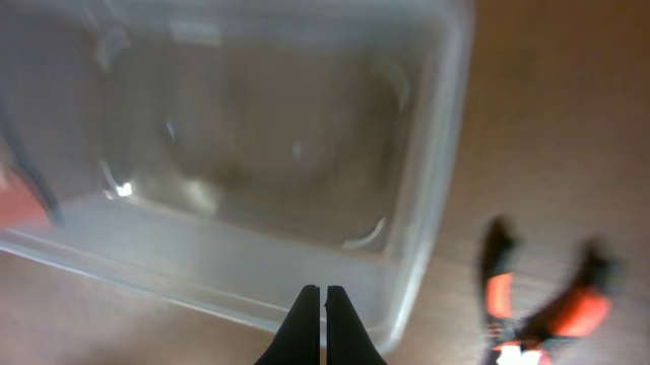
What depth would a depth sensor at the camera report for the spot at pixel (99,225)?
roughly 0.340 m
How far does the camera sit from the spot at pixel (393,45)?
roughly 0.239 m
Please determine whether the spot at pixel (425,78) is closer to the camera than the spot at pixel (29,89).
yes
